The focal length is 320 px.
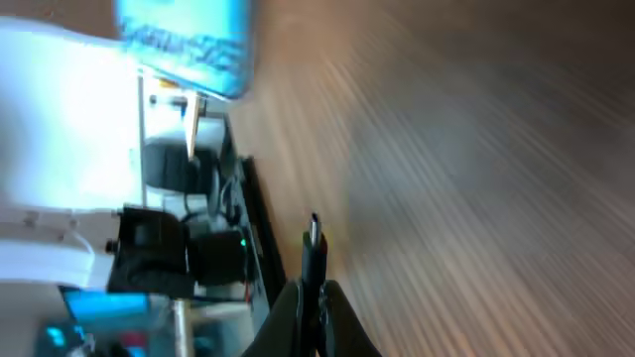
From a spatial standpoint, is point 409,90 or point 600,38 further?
point 409,90

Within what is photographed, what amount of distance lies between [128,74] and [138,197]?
98.4cm

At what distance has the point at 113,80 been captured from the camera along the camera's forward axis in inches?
82.84

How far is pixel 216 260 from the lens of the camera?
1.136 feet

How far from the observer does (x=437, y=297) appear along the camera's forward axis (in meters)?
0.164

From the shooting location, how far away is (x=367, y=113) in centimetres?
21.9

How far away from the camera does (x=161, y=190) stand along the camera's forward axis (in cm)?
238.6

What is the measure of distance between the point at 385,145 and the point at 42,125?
2703 mm

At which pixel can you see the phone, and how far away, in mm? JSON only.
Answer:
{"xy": [185, 42], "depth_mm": 106}

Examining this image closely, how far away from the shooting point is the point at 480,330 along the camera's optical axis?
5.58 inches

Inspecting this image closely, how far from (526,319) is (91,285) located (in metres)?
0.328

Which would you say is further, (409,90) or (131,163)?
(131,163)

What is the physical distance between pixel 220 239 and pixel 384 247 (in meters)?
0.222

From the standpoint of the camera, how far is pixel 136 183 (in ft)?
8.276

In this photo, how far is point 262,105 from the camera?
0.438 metres

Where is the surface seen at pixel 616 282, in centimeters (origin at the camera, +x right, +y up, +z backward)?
(9.5, -3.3, -10.0)

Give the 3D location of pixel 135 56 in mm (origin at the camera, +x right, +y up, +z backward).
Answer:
(-68, 47, -122)

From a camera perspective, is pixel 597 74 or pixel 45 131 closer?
pixel 597 74
